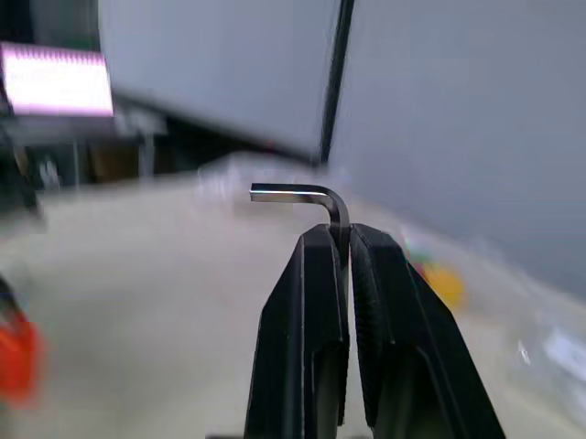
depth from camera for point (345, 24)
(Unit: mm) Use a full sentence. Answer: Looking through the camera, point (345, 24) is about 856 millimetres away.
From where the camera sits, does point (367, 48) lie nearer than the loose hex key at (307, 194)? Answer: No
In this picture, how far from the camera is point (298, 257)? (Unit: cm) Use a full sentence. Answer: Measured from the camera, point (298, 257) is 7.5 centimetres away.
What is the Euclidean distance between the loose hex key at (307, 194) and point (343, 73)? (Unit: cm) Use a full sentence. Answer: The Euclidean distance from the loose hex key at (307, 194) to point (343, 73) measures 87.1 centimetres.
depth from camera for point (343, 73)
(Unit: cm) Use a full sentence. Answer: The distance between the lens and point (343, 73) is 88.8 centimetres.
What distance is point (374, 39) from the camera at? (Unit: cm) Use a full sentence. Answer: Point (374, 39) is at a depth of 83.8 centimetres.
